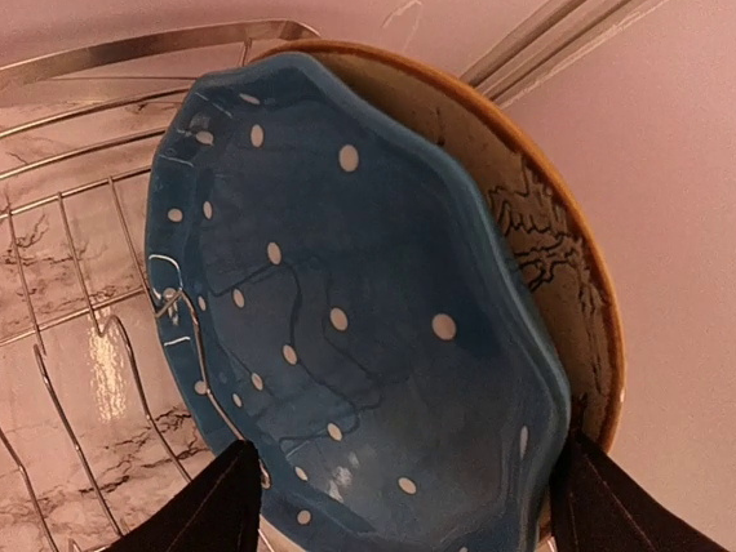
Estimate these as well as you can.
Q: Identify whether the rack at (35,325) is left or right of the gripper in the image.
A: left
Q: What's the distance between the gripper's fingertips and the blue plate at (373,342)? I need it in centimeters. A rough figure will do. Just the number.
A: 4
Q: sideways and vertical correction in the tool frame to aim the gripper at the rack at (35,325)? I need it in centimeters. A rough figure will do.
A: left: 19, down: 3
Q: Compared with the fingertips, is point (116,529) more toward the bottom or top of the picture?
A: bottom
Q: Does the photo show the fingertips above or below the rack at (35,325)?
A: below
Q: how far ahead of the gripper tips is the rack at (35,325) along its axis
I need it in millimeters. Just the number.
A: 80
